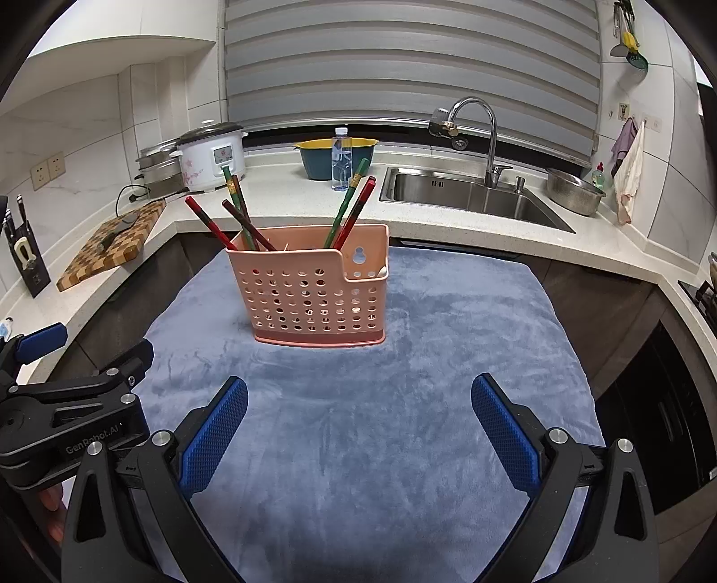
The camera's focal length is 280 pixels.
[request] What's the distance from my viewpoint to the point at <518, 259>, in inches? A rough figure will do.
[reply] 23
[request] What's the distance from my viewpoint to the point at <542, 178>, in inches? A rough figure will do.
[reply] 36
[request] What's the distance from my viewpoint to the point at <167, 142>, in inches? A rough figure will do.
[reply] 29
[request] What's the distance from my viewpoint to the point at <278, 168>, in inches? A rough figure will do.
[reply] 39
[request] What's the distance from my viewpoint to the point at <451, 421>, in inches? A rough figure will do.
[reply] 11
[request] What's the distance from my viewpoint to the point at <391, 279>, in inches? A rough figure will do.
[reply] 19
